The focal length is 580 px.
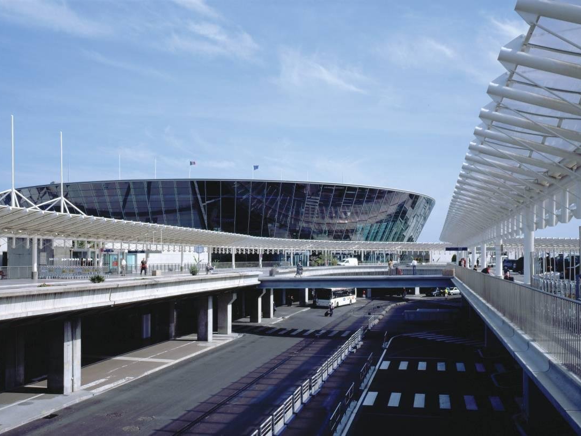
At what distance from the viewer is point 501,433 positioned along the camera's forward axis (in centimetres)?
2075

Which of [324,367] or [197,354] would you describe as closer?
[324,367]

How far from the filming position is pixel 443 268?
5371 cm

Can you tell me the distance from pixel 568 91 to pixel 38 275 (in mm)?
28891

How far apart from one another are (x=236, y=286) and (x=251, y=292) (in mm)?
10869

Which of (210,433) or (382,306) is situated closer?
(210,433)

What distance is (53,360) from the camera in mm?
27396

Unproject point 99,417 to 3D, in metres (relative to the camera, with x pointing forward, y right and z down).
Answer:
(23.26, -7.66, 8.00)

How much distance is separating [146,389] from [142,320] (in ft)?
56.3

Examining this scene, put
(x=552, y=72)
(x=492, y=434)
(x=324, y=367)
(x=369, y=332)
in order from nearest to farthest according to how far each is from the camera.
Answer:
(x=552, y=72) < (x=492, y=434) < (x=324, y=367) < (x=369, y=332)

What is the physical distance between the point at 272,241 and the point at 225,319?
936 inches

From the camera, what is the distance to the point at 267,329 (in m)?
52.5

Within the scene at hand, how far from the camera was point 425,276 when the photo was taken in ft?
170

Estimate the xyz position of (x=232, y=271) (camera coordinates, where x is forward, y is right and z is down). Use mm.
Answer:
(51288, -5105, 4696)

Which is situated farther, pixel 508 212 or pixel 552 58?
pixel 508 212

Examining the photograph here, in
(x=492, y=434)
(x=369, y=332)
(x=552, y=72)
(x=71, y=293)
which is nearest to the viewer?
(x=552, y=72)

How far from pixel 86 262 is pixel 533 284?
29207 millimetres

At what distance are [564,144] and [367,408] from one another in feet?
44.5

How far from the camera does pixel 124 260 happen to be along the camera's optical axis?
46751 millimetres

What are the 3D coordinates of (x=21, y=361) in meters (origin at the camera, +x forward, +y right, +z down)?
(29.05, -13.52, 7.19)

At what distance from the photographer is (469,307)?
58.2 meters

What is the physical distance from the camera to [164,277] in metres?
34.9

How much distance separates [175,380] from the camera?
3041 cm
